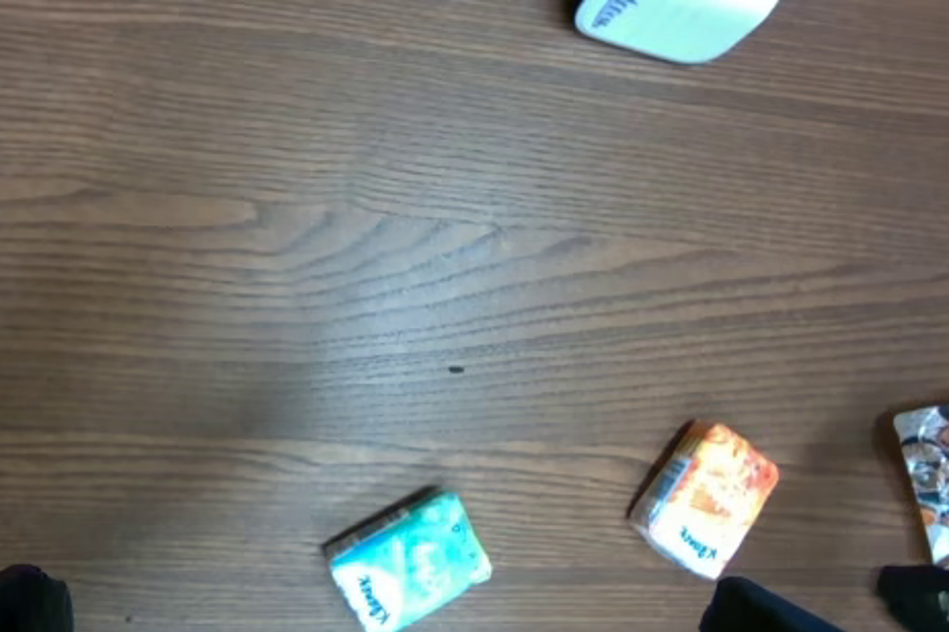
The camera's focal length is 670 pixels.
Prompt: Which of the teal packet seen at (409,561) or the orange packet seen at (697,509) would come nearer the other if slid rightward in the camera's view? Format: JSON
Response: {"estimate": "the teal packet"}

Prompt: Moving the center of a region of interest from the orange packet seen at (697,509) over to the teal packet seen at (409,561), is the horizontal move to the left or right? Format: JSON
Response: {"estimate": "left"}

